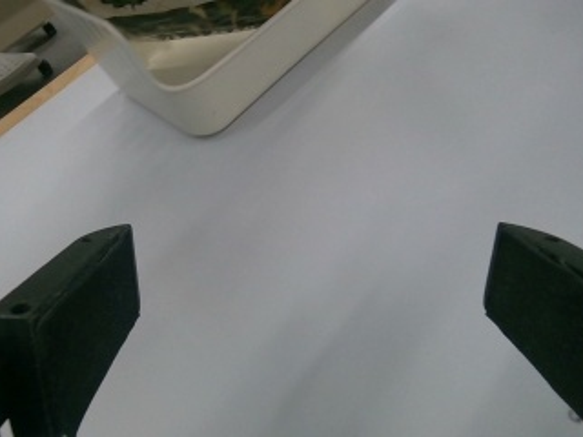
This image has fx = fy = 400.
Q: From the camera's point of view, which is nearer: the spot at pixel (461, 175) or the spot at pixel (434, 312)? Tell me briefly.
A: That would be the spot at pixel (434, 312).
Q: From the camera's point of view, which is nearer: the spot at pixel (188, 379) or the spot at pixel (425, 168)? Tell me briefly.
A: That would be the spot at pixel (188, 379).
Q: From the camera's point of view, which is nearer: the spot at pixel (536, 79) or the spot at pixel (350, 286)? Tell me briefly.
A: That would be the spot at pixel (350, 286).
